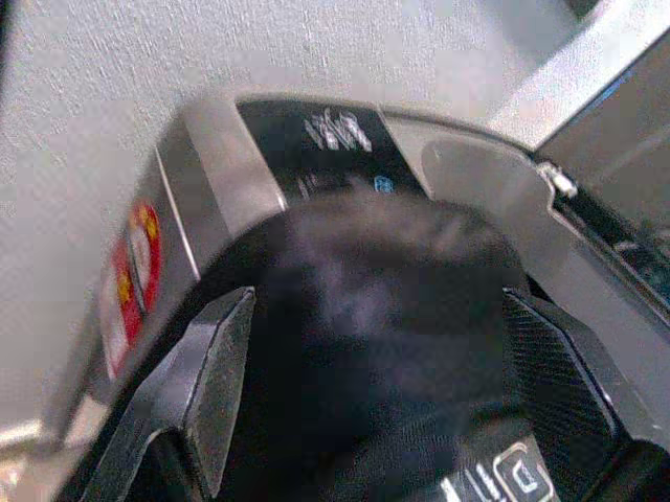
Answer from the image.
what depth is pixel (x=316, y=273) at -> It's 6.0 in away.
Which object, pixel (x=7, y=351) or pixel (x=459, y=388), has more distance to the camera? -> I think pixel (x=7, y=351).
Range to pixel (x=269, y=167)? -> 7.8 in or so.
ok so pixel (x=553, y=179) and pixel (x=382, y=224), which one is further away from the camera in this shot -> Pixel (x=553, y=179) is more distant.
